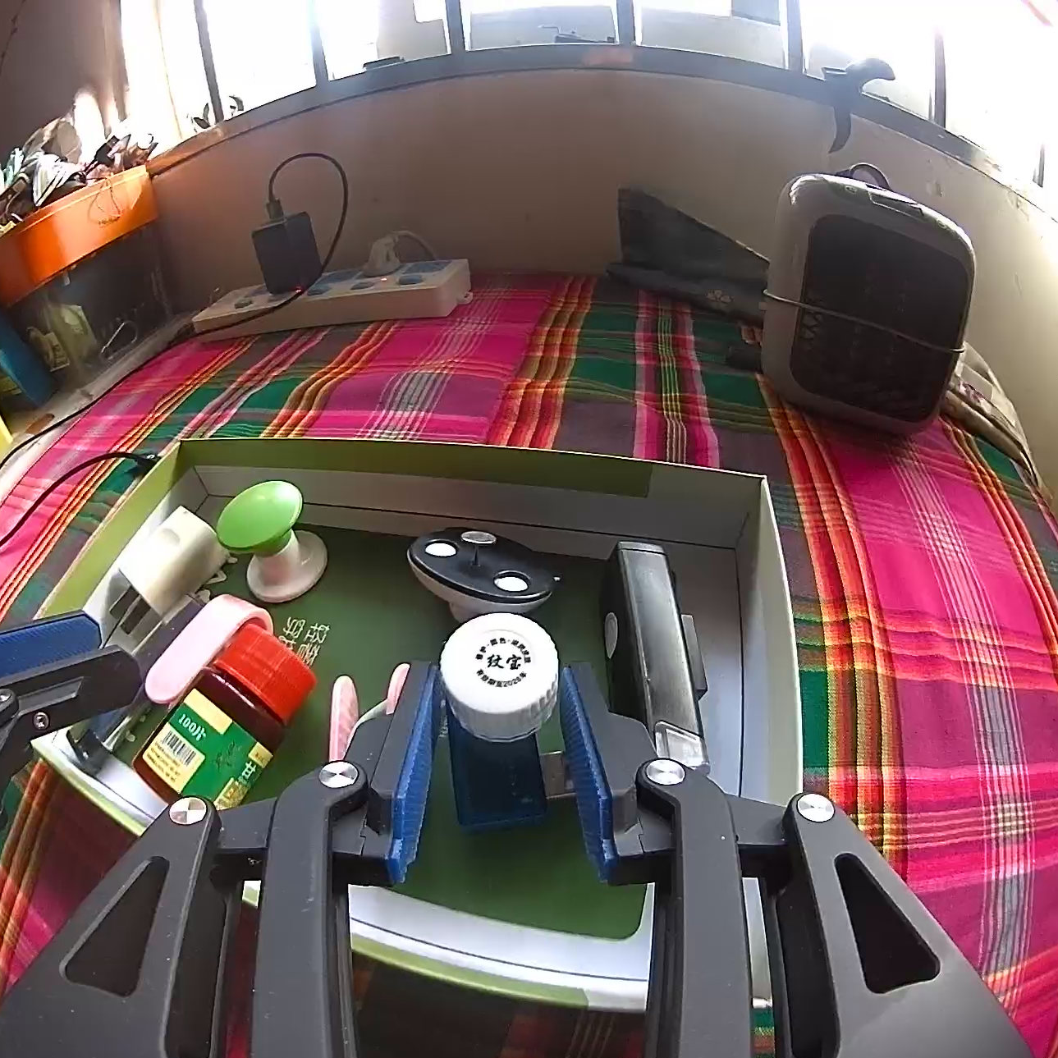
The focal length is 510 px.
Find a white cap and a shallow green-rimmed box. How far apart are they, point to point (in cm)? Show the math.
White cap: at (500, 661), depth ~ 11.3 cm
Shallow green-rimmed box: at (537, 939), depth ~ 9.6 cm
Offset across the image ~ 7.1 cm
Depth offset = 11.3 - 9.6 = 1.7 cm
Straight-line distance = sqrt(offset across the image**2 + depth offset**2) = sqrt(7.1**2 + 1.7**2) = 7.3 cm
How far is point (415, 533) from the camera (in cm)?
18.9
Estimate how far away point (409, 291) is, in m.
0.332
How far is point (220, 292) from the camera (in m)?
0.480
